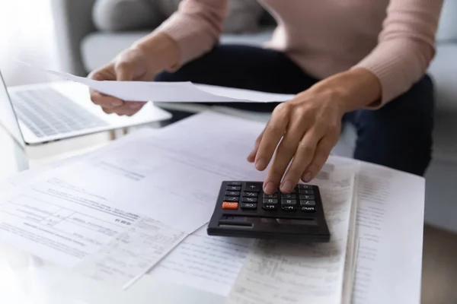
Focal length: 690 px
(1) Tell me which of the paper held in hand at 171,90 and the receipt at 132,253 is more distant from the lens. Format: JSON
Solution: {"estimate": "paper held in hand"}
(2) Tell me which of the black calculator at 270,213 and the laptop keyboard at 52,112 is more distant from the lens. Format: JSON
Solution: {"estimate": "laptop keyboard"}
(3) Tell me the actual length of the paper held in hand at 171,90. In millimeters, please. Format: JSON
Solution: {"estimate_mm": 283}
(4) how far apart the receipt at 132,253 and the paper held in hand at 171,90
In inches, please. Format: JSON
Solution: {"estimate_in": 7.3}
